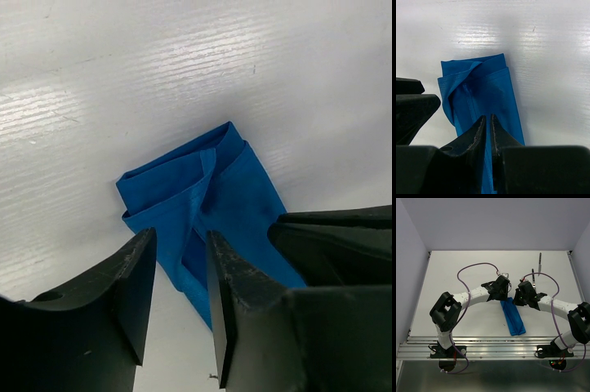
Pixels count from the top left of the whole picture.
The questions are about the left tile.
Q: How much further along its pointing direction must the tool tip go to reach the level of the folded blue napkin located at 223,191? (Unit: cm)
A: About 4.6 cm.
Q: Does reaching the folded blue napkin located at 223,191 mean moving the hand left or right?
A: Right, I think.
